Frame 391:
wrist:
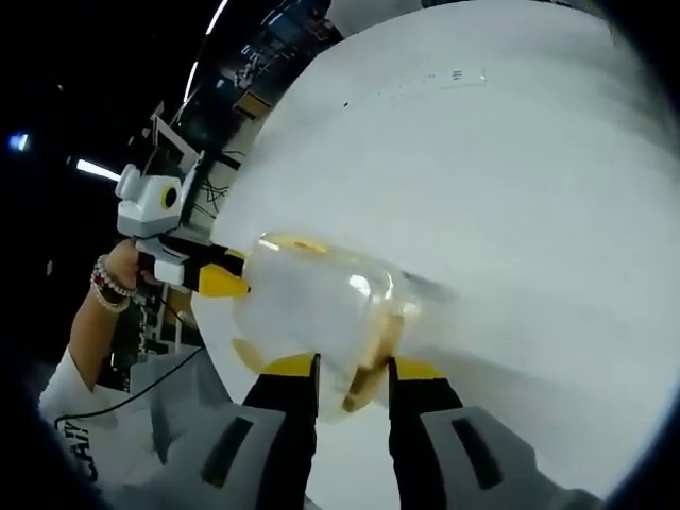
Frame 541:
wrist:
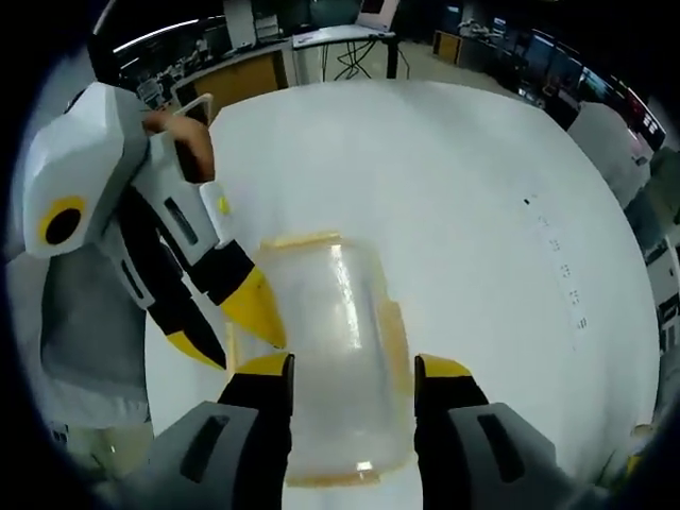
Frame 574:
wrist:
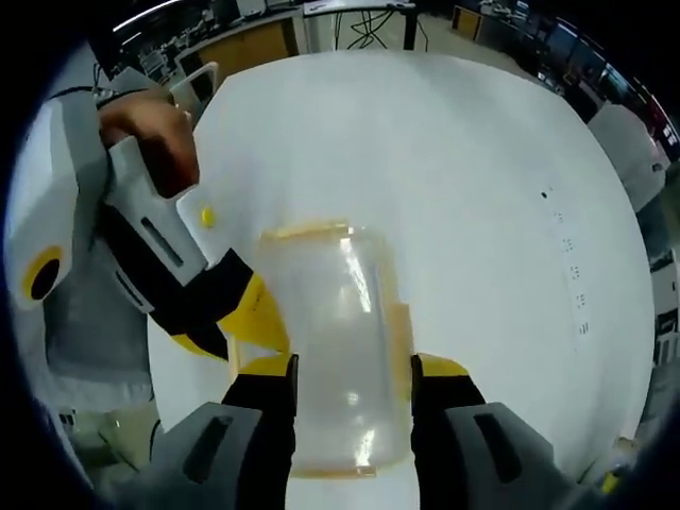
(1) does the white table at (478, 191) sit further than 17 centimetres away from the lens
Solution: yes
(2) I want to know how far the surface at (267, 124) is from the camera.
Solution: 29.2 centimetres
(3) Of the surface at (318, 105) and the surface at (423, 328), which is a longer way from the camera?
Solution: the surface at (318, 105)
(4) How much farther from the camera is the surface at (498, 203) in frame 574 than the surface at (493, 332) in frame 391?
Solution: 10.1 centimetres
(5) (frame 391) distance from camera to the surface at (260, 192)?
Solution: 45.4 centimetres
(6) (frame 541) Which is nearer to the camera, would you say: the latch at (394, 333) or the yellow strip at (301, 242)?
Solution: the latch
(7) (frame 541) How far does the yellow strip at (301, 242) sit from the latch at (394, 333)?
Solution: 13.6 centimetres
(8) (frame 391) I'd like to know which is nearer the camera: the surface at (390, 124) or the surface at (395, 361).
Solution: the surface at (395, 361)
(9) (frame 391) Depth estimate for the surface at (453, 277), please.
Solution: 16.4 centimetres
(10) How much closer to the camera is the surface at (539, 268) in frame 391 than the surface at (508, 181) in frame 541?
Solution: 16.9 centimetres
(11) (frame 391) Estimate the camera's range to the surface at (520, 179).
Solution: 14.3 centimetres
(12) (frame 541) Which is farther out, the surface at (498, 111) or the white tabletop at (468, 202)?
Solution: the surface at (498, 111)
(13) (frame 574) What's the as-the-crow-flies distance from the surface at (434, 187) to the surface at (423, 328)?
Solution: 15.8 centimetres
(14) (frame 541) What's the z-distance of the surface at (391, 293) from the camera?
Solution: 21.8 centimetres
